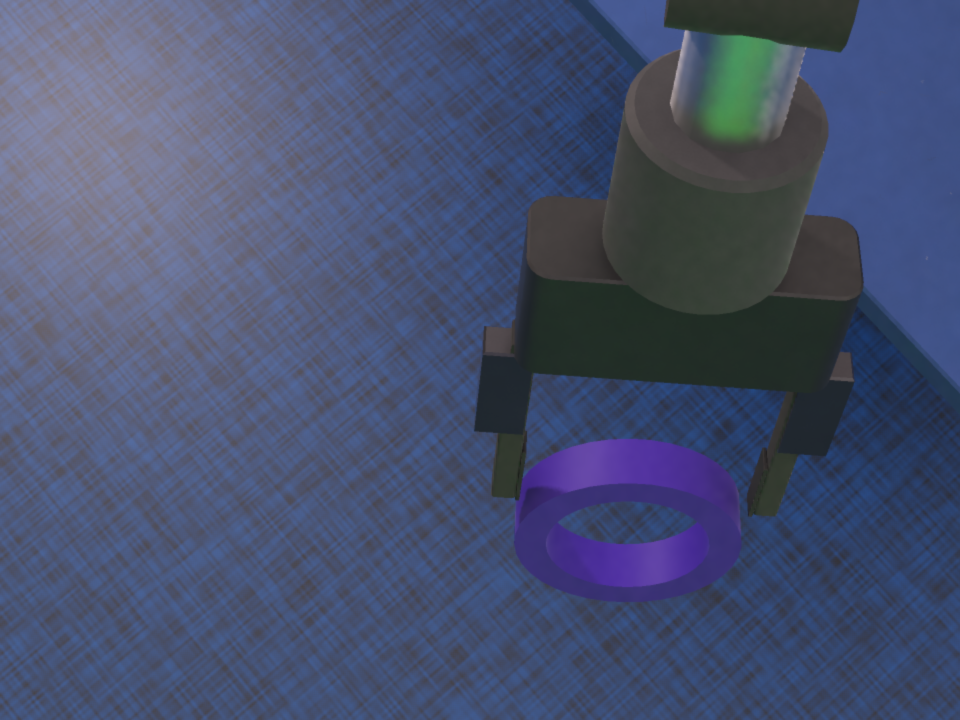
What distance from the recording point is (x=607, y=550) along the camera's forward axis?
0.900 meters

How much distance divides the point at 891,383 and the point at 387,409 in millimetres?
471

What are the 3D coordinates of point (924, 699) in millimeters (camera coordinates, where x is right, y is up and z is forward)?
(398, -304, 1647)

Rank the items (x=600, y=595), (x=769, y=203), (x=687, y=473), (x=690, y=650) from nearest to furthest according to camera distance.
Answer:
(x=769, y=203)
(x=687, y=473)
(x=600, y=595)
(x=690, y=650)

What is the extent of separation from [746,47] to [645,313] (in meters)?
0.139

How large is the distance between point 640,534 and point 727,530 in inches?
33.30

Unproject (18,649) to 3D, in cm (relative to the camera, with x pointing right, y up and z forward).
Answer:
(-41.7, -26.1, 166.3)

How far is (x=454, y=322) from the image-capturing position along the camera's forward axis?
173.5 cm

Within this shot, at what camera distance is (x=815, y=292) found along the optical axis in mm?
694

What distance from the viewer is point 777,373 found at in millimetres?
732

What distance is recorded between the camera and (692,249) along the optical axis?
65.3cm

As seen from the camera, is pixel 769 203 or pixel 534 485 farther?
pixel 534 485

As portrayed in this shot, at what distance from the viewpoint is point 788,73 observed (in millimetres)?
611

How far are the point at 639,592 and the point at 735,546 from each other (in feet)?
0.202

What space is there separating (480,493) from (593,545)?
2.621 feet

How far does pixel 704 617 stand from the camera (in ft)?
5.467

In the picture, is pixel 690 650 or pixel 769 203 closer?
pixel 769 203

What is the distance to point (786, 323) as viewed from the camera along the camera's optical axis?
70.7 centimetres

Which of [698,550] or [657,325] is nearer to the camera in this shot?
[657,325]

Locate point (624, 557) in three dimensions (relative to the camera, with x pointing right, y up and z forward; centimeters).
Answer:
(7.0, -9.6, 89.8)

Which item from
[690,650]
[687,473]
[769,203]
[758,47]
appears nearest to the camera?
[758,47]

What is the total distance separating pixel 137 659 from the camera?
5.446 feet

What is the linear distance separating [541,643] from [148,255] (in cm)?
52.2
